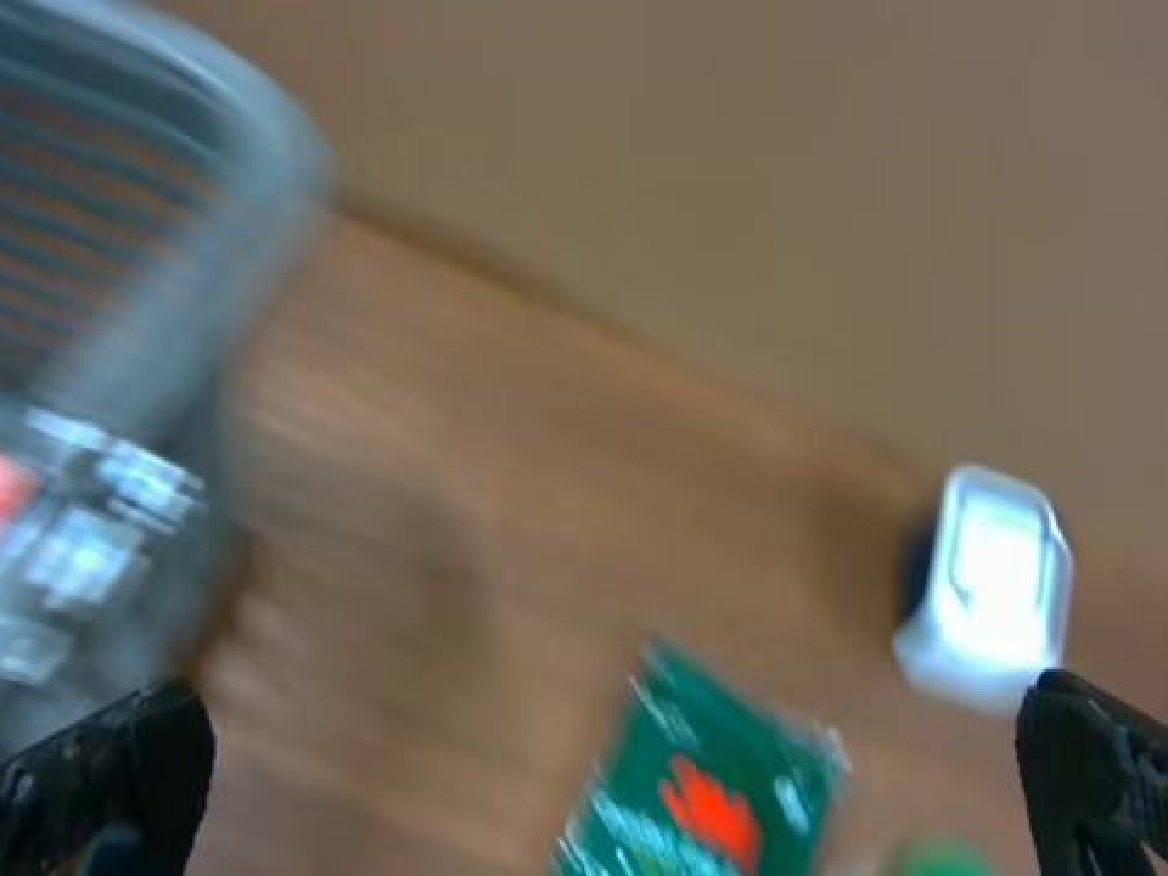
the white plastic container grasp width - 10.1 cm
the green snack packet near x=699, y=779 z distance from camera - 45.7 cm
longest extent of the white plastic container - 15.7 cm
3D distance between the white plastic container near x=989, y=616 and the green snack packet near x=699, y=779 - 21.9 cm
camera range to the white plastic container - 51.4 cm
